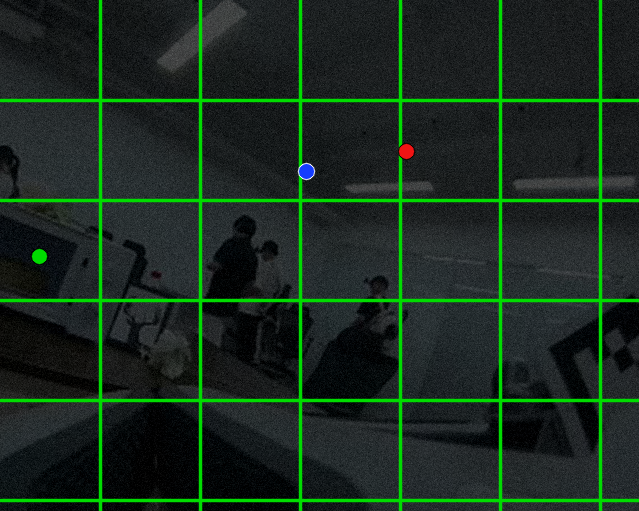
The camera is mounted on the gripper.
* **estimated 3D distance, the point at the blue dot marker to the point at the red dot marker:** 1.55 meters
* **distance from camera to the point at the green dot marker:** 0.77 meters
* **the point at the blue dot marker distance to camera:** 5.53 meters
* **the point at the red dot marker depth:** 5.08 meters
